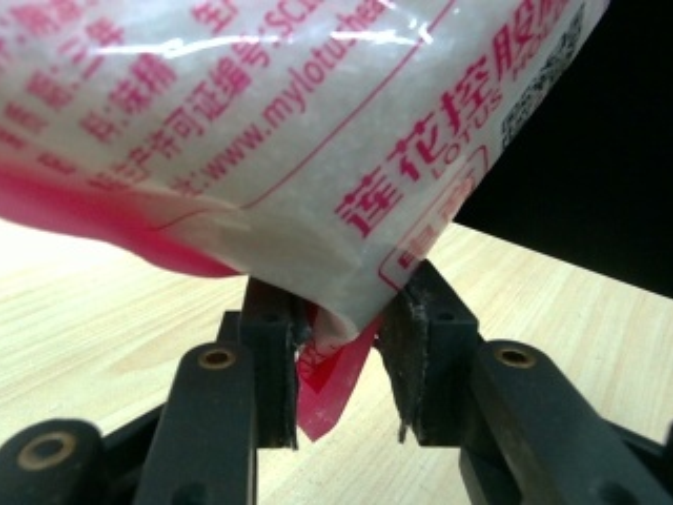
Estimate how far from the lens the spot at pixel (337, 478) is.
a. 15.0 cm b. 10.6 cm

a

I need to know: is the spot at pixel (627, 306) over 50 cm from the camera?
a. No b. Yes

a

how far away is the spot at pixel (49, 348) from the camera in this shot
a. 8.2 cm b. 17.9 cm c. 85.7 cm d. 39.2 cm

b

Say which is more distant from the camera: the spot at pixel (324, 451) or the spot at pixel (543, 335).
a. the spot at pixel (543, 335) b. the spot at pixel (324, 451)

a

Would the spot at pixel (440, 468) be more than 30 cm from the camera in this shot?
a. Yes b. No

b

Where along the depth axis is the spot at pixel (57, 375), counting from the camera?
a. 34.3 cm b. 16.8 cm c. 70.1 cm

b

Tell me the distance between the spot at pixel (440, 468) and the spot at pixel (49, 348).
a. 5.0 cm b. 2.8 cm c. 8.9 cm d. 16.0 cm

d

